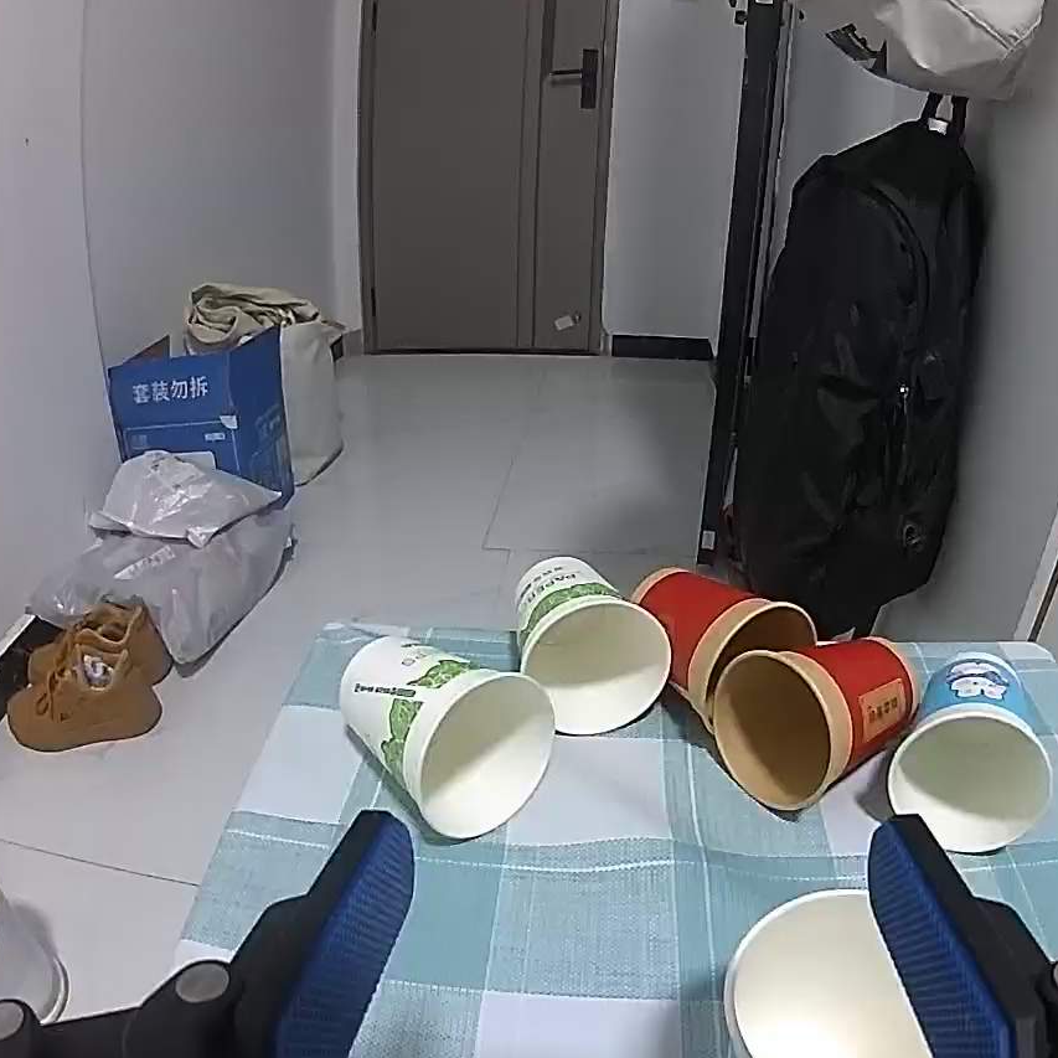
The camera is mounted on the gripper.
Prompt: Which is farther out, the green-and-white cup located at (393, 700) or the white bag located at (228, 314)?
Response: The white bag.

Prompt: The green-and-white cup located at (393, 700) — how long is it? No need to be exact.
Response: Roughly 9 cm.

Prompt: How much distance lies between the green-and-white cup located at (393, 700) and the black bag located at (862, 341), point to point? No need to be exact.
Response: Roughly 44 cm.

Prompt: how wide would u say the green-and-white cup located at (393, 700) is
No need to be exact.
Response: Roughly 6 cm.

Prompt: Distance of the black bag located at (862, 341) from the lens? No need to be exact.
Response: Roughly 54 cm.

